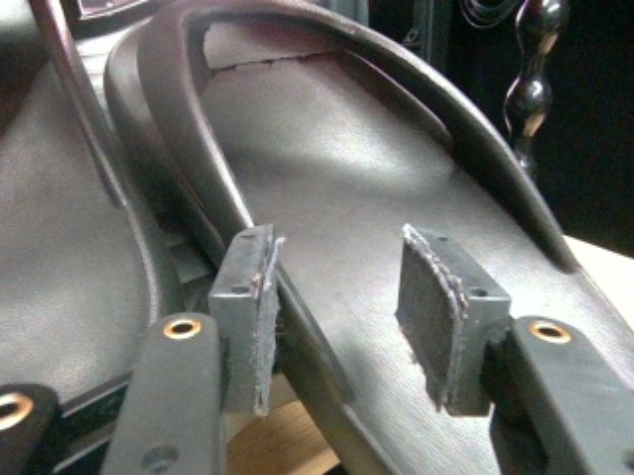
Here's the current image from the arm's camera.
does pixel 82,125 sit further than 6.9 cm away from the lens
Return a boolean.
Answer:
true
